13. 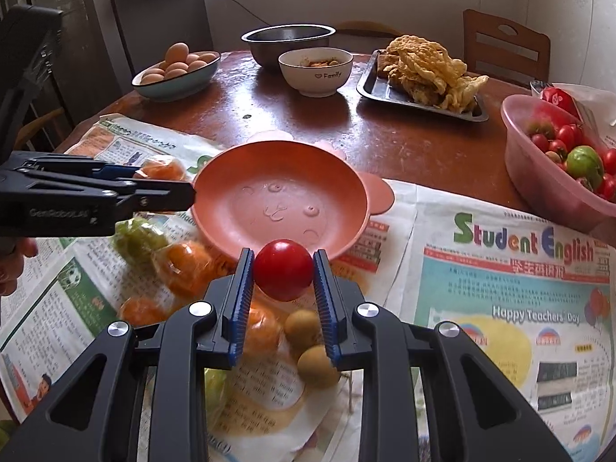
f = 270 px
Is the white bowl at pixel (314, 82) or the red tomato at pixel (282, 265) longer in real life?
The white bowl.
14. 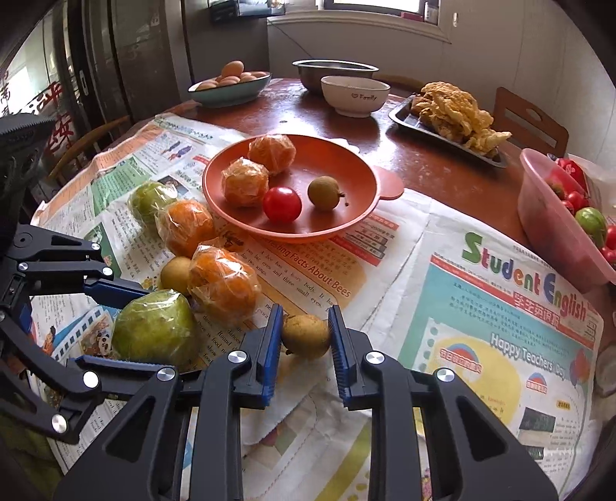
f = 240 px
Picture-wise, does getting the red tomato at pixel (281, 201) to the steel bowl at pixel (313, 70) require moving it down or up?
Up.
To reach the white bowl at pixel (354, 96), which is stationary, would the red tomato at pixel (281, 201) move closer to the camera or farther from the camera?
Farther.
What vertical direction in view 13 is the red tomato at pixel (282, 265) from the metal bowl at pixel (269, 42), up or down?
Down.
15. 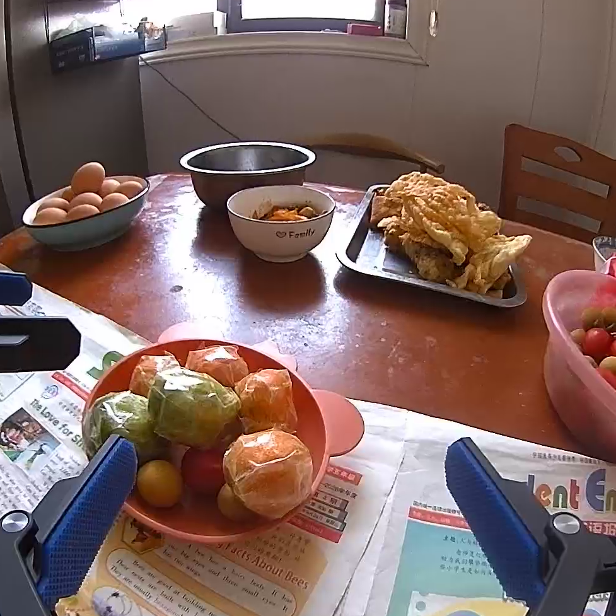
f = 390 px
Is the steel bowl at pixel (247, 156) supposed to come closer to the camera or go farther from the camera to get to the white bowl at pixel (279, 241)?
Closer.
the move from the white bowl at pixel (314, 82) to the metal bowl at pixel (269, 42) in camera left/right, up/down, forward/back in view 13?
Left: 6.7 centimeters / up: 10.7 centimeters / forward: 6.6 centimeters.
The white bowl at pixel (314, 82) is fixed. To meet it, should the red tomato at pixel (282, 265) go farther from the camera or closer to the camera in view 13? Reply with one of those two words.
Farther.
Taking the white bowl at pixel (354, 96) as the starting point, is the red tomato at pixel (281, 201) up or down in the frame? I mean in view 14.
Down.
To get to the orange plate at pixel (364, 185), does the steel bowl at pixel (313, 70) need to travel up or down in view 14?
Down.
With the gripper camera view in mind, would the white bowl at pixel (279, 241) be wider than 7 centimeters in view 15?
Yes.
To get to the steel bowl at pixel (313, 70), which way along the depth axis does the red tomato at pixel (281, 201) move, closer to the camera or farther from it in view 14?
Farther.
